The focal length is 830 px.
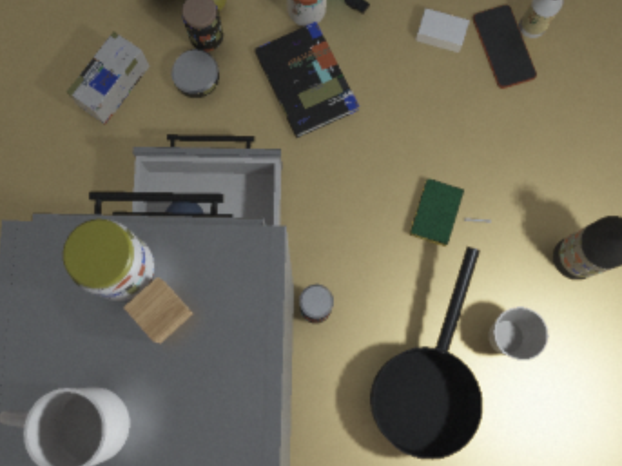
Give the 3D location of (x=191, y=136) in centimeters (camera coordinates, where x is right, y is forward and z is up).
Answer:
(-20.5, 141.1, 16.4)

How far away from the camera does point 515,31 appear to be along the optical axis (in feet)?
4.97

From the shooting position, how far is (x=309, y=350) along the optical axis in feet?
4.67

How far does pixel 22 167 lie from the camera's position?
4.832 ft

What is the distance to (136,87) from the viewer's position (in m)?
1.50

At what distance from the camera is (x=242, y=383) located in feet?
2.70

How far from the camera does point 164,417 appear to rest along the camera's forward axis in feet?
2.68

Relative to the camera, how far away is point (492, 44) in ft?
4.95

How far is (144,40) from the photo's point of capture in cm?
151.6

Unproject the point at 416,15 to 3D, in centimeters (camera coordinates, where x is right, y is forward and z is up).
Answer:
(19.4, 152.7, 40.1)

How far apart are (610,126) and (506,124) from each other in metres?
0.18

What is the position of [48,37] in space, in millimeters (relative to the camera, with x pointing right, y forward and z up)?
(-490, 1516, 365)

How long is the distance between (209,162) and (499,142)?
1.692 feet

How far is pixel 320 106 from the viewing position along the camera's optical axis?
147.4cm
